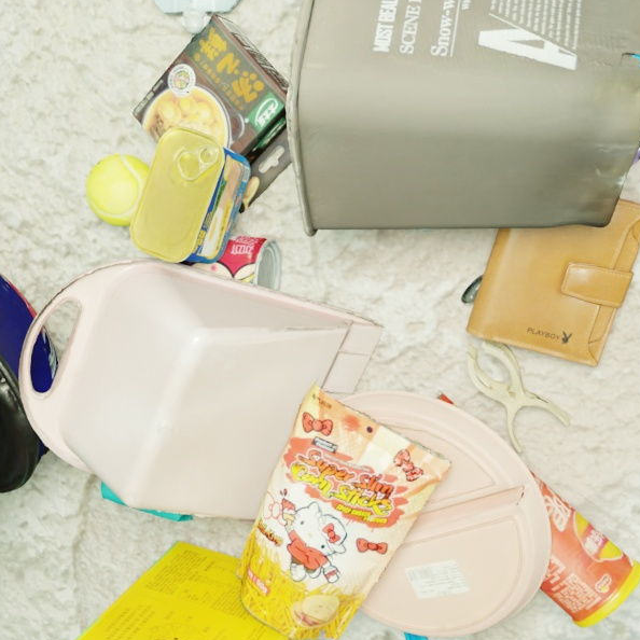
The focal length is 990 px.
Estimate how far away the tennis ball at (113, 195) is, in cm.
89.6
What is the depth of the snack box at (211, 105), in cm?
85.5
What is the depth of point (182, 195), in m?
0.772
